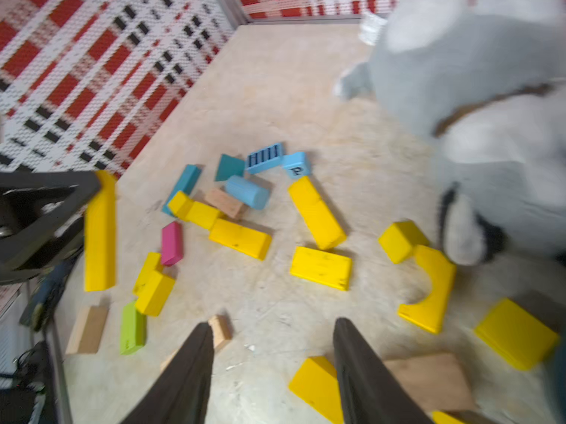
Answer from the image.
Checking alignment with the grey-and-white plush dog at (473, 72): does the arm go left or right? right
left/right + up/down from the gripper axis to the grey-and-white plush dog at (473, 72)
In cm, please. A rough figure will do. right by 15 / up by 8
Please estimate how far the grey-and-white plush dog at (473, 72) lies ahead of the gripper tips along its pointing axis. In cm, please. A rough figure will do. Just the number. 15
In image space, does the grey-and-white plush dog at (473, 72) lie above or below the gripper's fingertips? above
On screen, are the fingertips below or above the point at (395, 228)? below
